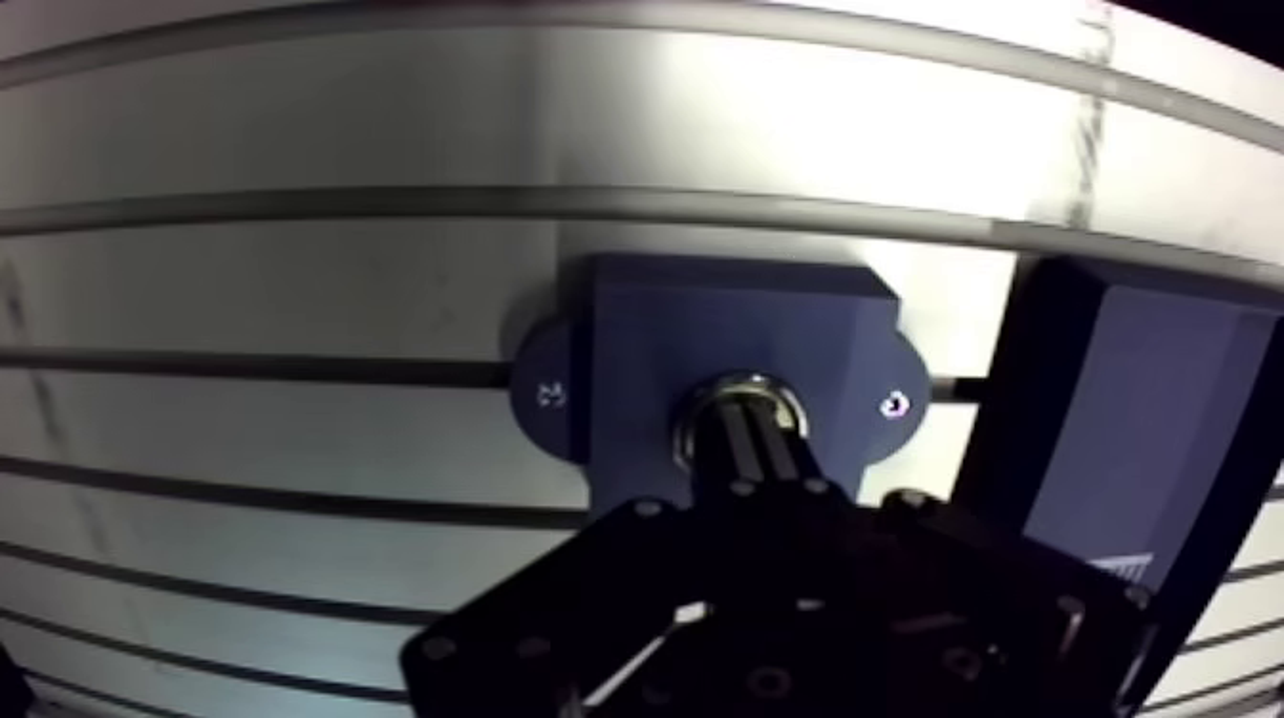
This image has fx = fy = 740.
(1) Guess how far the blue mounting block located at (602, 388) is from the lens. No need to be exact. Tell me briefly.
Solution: The depth is 18 cm.
